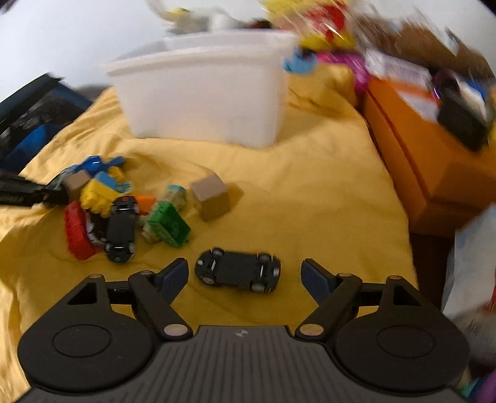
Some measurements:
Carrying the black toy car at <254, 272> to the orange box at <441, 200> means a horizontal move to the right in the frame.
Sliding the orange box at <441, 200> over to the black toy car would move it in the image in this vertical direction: down.
